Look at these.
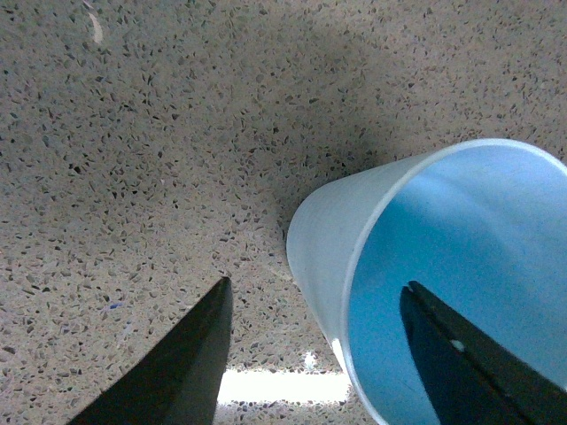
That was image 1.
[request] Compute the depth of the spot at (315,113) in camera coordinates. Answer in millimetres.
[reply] Around 158 mm.
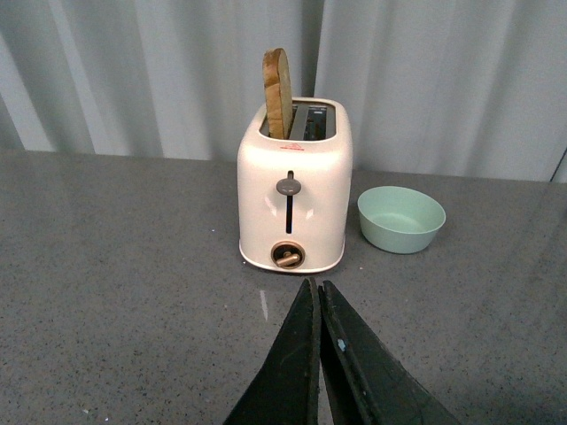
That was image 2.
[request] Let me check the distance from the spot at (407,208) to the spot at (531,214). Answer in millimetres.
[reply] Around 220 mm.
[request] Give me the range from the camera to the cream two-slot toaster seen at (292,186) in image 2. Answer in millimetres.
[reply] Around 337 mm.
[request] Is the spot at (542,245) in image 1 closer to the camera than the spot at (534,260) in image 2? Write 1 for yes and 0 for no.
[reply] 1
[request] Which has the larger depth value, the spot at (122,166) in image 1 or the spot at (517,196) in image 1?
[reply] The spot at (122,166) in image 1.
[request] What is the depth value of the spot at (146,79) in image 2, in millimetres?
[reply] Around 645 mm.
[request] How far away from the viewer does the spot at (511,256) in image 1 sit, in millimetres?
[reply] Around 115 mm.
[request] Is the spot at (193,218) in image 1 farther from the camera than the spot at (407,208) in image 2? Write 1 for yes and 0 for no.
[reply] 0
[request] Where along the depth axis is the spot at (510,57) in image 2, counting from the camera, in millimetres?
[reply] Around 559 mm.
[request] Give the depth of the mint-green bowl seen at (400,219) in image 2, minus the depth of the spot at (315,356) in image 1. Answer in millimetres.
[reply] 377 mm.
